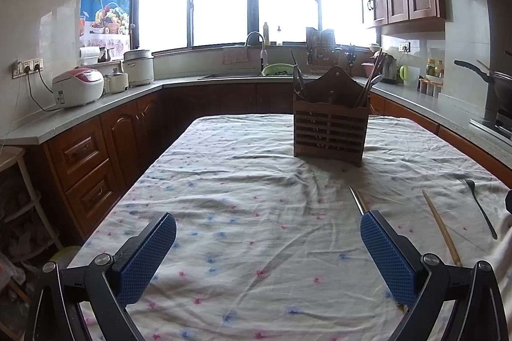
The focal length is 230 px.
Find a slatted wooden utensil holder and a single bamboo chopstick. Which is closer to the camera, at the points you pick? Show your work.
Slatted wooden utensil holder: pixel (328, 127), depth ≈ 41.8 cm
Single bamboo chopstick: pixel (441, 229), depth ≈ 22.8 cm
Comparison: 22.8 < 41.8
Closer: single bamboo chopstick
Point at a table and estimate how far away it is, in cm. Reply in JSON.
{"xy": [240, 185], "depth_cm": 36.2}
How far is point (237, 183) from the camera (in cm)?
37.0
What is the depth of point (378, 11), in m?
1.438
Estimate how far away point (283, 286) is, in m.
0.189
